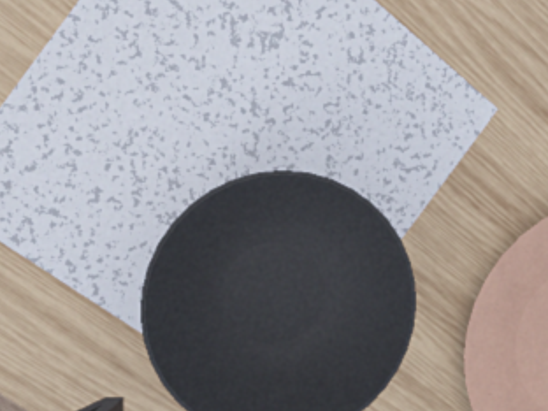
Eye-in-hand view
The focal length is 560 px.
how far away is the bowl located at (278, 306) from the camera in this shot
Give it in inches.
16.1

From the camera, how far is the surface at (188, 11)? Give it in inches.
15.5

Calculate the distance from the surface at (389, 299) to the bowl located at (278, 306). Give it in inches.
3.2

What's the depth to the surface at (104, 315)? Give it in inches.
15.8

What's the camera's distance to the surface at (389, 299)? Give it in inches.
15.2

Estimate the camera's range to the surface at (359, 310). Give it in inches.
15.8

